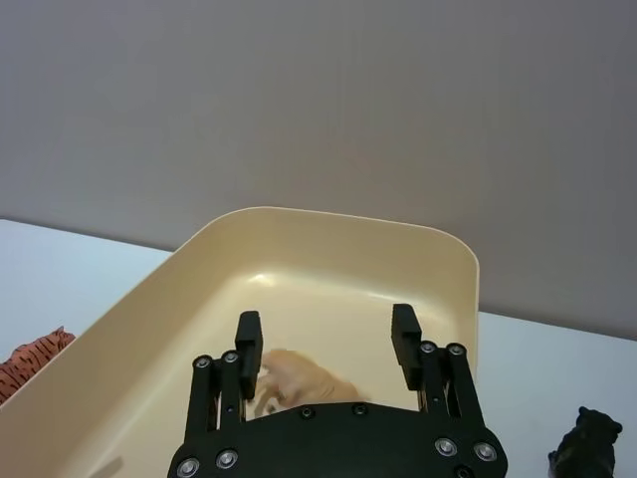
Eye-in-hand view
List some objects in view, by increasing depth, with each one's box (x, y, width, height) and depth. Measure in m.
- black animal figurine: [548, 406, 75, 72], 0.221 m
- orange tiger figurine: [0, 327, 75, 78], 0.290 m
- light brown animal figurine: [255, 350, 113, 67], 0.304 m
- beige plastic bin: [0, 208, 478, 270], 0.396 m

